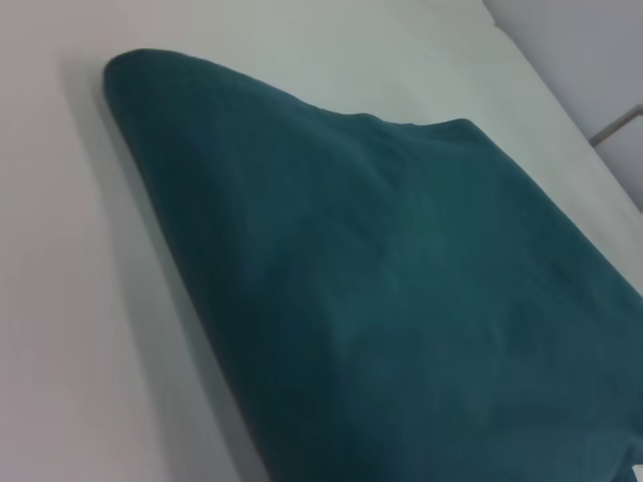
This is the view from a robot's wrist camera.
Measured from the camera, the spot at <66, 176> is 21.8 cm away.
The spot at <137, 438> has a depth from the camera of 18.2 cm.
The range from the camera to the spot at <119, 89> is 24.2 cm.
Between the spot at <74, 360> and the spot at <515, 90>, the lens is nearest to the spot at <74, 360>.
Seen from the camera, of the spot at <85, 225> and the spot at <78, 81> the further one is the spot at <78, 81>.
